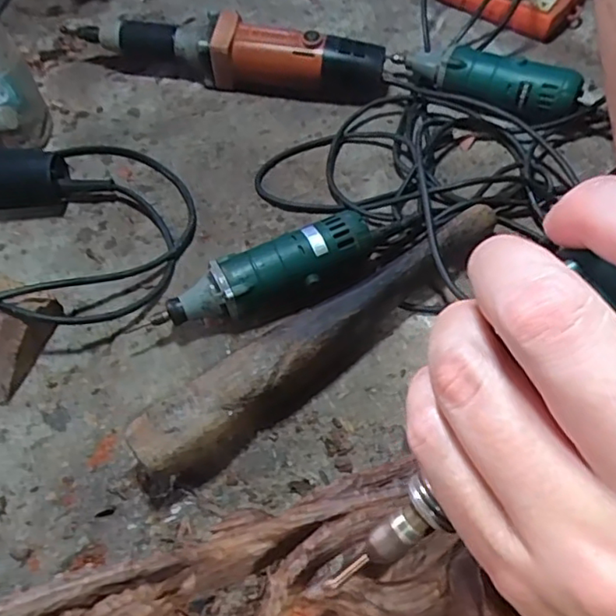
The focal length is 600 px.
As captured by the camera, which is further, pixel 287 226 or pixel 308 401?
pixel 287 226

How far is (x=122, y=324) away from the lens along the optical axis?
1.834 feet

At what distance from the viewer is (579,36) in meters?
0.775

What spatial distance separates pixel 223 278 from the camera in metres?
0.523

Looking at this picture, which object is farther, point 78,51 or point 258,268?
point 78,51

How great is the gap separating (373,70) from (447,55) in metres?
0.084

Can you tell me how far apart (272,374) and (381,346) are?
0.120 m

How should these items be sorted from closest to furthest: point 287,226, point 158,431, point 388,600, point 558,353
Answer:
point 558,353 < point 388,600 < point 158,431 < point 287,226

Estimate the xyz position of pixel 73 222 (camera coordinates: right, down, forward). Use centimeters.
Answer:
(-25.0, -9.1, 63.4)

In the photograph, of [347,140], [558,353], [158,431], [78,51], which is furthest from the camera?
[78,51]

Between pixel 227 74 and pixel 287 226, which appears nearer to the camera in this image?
pixel 287 226

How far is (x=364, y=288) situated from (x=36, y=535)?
335 mm

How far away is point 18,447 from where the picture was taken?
49.6 centimetres

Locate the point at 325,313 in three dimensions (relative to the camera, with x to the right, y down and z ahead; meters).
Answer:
(0.014, 0.005, 0.506)

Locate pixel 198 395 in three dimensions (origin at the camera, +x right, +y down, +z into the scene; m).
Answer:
(-0.085, 0.068, 0.460)

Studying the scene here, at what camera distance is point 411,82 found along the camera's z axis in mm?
723

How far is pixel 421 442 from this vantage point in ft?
0.447

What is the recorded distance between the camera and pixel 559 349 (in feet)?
0.358

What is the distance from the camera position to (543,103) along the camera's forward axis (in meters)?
0.650

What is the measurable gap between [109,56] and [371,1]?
0.361m

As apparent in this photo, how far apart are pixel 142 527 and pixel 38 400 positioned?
0.155 metres

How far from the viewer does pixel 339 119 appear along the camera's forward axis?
0.706 meters

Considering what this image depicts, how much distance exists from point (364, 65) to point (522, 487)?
657 mm
